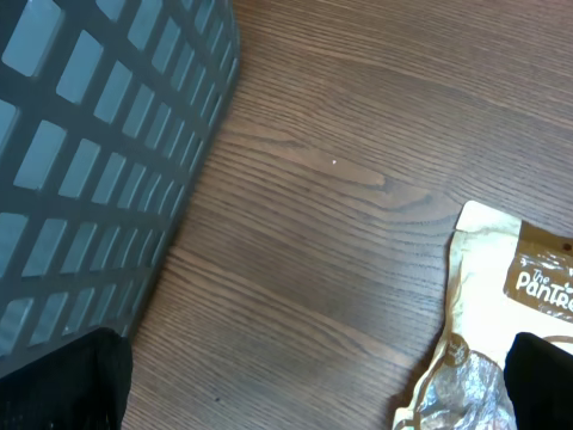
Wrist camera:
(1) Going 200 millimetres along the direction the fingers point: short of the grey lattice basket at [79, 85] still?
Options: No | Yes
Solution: No
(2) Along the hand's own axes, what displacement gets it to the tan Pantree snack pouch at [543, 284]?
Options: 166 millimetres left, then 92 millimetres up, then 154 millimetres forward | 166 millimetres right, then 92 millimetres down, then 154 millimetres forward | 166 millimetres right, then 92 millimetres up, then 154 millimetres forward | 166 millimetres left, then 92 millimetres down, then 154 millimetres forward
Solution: 166 millimetres right, then 92 millimetres down, then 154 millimetres forward
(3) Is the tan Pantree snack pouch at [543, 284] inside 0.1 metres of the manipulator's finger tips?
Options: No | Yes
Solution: No
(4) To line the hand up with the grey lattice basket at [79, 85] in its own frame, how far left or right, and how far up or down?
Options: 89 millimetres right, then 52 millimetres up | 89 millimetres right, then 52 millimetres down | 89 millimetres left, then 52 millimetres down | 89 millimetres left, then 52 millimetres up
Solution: 89 millimetres left, then 52 millimetres up
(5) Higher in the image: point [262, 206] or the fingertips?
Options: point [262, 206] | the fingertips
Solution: point [262, 206]
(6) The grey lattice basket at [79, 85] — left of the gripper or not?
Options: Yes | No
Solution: Yes
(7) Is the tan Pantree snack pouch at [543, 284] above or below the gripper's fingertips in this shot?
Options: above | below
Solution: above
